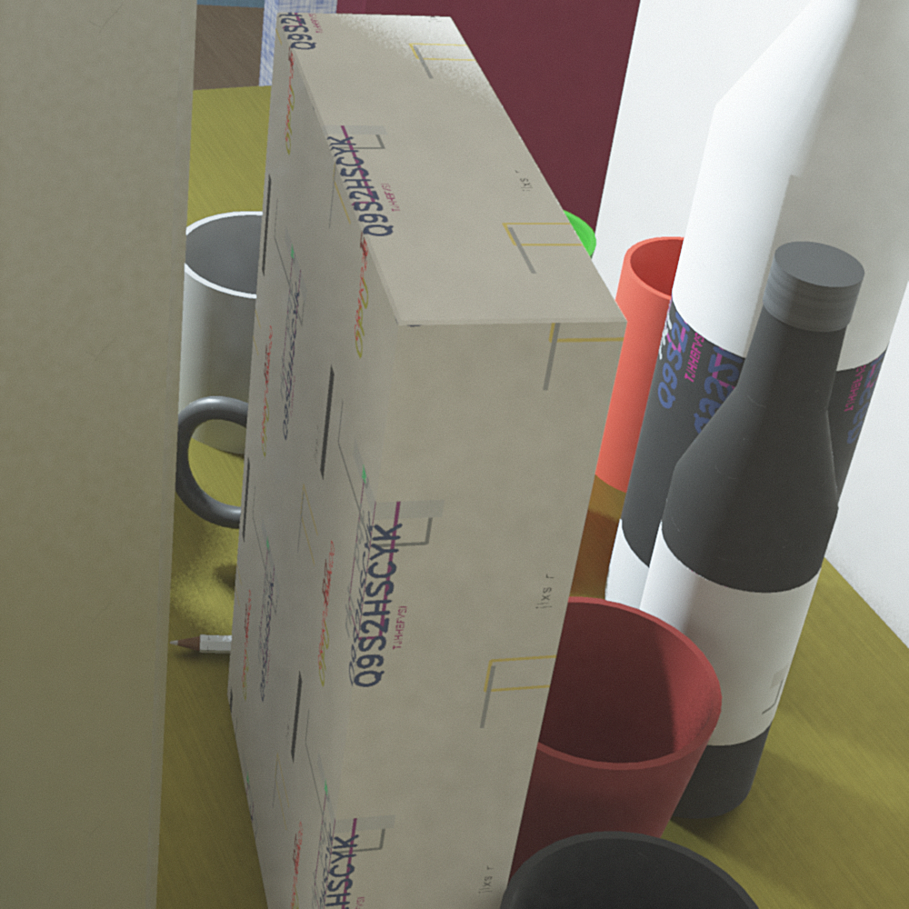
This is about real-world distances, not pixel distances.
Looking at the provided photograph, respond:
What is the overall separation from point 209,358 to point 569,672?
26.4 cm

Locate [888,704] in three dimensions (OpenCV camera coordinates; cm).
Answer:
(18.6, 10.7, 76.0)

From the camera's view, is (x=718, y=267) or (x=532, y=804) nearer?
(x=532, y=804)

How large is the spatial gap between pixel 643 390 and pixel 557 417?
0.402 metres

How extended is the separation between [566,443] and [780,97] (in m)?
0.250

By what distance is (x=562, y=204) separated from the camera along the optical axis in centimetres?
301.5

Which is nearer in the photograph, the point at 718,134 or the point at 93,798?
the point at 93,798

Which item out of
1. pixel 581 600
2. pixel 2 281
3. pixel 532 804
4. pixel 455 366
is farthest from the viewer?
pixel 581 600

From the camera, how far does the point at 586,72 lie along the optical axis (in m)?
2.876

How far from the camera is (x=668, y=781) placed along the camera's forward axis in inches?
22.95

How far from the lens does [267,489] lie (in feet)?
1.955

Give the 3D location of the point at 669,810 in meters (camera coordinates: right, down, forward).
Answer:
(0.073, 0.122, 0.605)

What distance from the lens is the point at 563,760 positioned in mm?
568

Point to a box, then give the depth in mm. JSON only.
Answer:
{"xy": [405, 469], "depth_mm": 431}

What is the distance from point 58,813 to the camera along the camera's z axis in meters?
0.492

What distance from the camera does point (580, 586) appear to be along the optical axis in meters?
0.798

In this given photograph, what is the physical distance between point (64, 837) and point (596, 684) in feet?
0.732

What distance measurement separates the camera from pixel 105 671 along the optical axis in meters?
0.466
